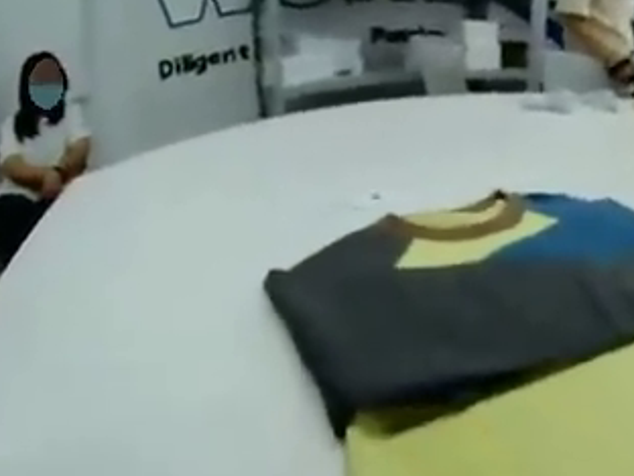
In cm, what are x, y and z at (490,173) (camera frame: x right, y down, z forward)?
(19.6, -8.0, 47.2)

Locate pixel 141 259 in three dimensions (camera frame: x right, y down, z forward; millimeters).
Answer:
(-174, 13, 401)

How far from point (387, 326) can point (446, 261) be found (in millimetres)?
85

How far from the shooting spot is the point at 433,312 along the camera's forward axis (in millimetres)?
246

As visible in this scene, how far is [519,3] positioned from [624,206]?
3007mm

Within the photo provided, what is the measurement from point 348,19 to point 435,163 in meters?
2.316

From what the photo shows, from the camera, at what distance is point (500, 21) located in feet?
8.639

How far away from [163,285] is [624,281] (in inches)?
13.96

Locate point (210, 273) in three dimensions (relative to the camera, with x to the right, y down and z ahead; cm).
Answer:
(-8.8, 2.5, 34.6)

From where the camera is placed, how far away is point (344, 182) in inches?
19.31

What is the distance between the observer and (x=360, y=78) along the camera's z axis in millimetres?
2030

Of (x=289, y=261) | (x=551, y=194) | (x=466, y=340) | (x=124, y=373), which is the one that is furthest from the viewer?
(x=551, y=194)

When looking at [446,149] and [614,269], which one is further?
[446,149]

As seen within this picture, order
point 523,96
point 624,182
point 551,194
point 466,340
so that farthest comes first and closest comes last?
point 523,96, point 624,182, point 551,194, point 466,340

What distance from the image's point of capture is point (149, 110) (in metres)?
2.299

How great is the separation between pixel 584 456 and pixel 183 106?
8.391 ft

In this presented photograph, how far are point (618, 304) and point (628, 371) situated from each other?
0.195ft

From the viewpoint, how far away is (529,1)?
2558 mm

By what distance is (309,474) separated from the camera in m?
0.168

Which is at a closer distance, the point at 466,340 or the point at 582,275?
the point at 466,340

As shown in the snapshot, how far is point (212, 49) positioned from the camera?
2.310 m

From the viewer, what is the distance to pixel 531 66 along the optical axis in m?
2.197

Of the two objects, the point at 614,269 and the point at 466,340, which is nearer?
the point at 466,340
